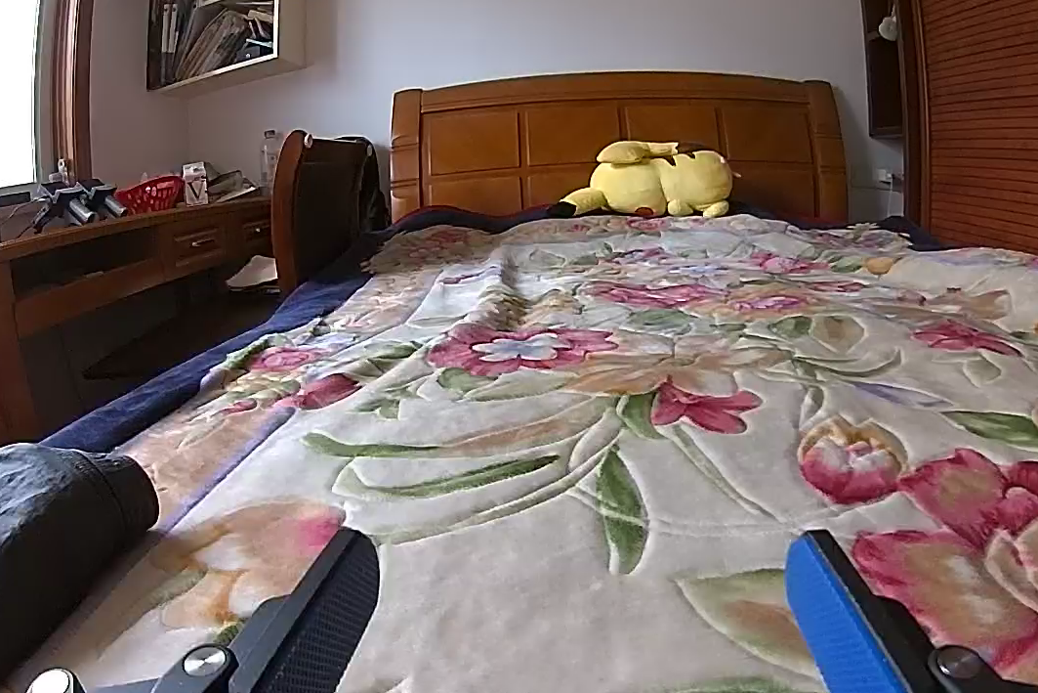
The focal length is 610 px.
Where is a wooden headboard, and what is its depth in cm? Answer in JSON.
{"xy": [500, 148], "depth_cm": 173.3}
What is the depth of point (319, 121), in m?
1.77
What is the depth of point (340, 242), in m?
1.32
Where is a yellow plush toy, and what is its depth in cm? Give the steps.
Location: (642, 178)
Edges: (591, 177), (730, 180)
Size in pixels = sqrt((730 - 591)^2 + (180 - 177)^2) = 139 px
Real size: about 37.3 cm
Depth = focal length * real size / size in pixels = 610 * 37.3 / 139 = 163.7 cm
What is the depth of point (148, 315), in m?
1.23
